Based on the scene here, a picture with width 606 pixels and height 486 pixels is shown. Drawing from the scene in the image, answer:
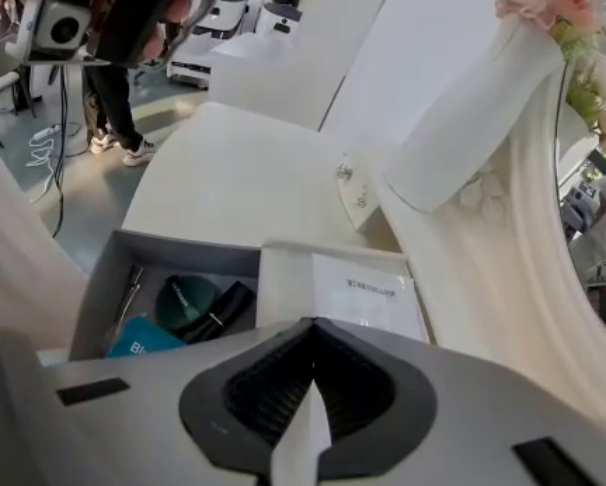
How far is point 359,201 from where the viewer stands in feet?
0.999

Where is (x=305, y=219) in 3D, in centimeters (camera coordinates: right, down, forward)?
(0.3, -3.2, 29.5)

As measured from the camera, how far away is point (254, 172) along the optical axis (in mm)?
314

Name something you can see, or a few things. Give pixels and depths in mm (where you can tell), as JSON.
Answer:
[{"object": "blue packet", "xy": [147, 340], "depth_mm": 120}, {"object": "open white box", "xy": [100, 290]}, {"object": "teal round compact", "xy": [181, 301], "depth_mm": 162}, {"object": "black tube", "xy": [229, 306], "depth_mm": 172}, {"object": "white printed panel", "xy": [345, 290], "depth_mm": 155}]

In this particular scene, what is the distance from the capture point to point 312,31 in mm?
619

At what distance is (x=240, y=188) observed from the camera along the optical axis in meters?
0.287

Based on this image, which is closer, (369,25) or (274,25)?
(369,25)

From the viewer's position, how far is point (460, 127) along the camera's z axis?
16.5 centimetres

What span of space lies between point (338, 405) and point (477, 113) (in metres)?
0.266

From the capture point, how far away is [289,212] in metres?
0.292

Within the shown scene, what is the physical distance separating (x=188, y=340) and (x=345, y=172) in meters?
0.311

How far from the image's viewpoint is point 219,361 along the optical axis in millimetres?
70

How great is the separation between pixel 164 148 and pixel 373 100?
24.34 inches

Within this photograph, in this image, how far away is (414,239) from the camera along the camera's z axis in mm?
215

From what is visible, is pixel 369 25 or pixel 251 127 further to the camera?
pixel 369 25

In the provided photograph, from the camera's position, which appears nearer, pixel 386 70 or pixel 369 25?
pixel 386 70

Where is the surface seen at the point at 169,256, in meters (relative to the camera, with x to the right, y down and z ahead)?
(-0.117, 0.014, 0.170)

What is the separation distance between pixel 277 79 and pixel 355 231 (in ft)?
3.024
